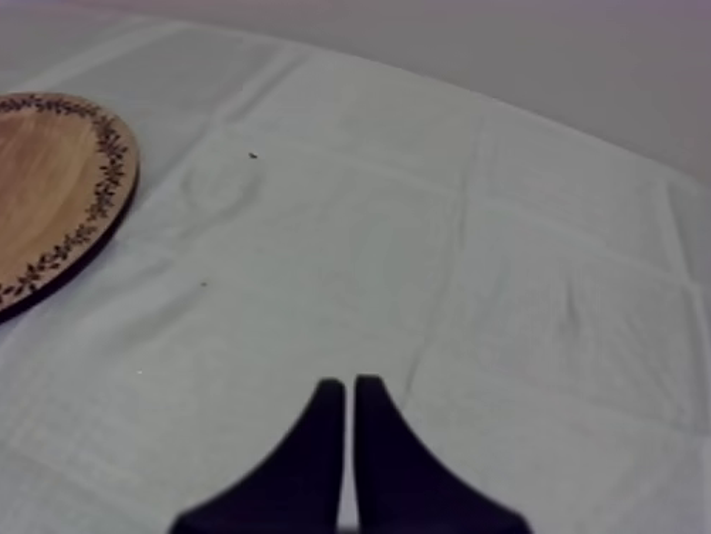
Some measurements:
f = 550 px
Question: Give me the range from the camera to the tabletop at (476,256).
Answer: The tabletop at (476,256) sits about 39.3 centimetres away.

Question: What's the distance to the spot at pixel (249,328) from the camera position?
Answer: It's 31.5 centimetres away.

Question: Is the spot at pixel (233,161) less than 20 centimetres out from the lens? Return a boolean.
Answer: False

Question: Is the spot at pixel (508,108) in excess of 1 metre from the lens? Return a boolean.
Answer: False

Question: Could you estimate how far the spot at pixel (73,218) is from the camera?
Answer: It's about 33.3 centimetres away.

